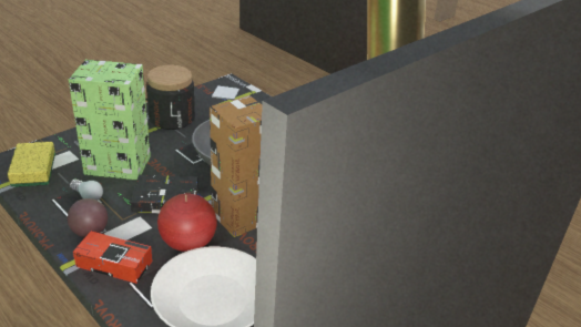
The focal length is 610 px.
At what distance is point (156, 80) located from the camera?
1.09 m

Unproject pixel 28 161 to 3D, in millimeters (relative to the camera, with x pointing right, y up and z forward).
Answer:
(-432, 3, 985)

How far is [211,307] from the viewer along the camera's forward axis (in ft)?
2.57

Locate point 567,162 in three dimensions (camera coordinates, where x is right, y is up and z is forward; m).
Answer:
(0.327, 0.001, 0.725)

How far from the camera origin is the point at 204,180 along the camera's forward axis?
1.02 m

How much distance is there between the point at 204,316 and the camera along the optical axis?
77.1 centimetres

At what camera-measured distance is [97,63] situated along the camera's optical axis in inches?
37.61

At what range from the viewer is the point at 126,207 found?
945 millimetres

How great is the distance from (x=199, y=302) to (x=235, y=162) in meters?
0.19

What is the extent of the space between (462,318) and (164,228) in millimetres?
406

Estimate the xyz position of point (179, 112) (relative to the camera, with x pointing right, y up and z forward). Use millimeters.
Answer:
(-208, 94, 1119)

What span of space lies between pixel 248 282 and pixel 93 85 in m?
0.38

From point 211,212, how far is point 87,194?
21.8 cm

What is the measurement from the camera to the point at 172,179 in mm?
978

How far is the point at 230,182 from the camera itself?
85.7 cm

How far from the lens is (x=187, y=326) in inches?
29.31
